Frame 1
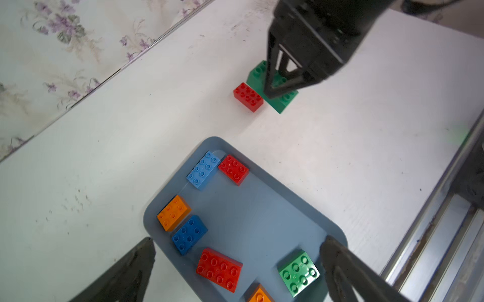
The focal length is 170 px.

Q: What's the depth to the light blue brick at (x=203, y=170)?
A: 31.7 cm, roughly.
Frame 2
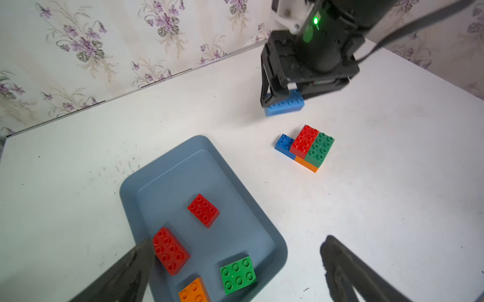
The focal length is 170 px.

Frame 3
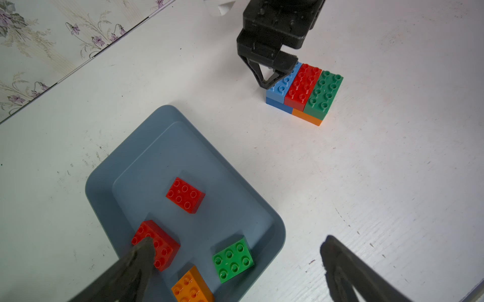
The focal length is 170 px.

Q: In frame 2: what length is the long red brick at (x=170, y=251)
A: Roughly 6.7 cm.
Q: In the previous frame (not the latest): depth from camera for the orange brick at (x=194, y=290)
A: It's 24.2 cm away.
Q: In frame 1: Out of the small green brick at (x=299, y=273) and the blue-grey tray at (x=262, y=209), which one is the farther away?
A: The farther one is the blue-grey tray.
